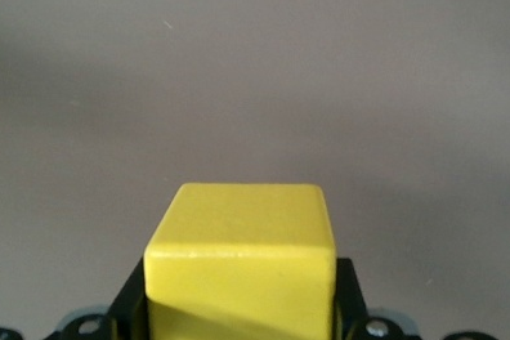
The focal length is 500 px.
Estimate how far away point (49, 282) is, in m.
0.417
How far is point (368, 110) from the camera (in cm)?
37.8
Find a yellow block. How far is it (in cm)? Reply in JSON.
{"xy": [241, 256], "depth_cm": 12.8}
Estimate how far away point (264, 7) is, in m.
0.363
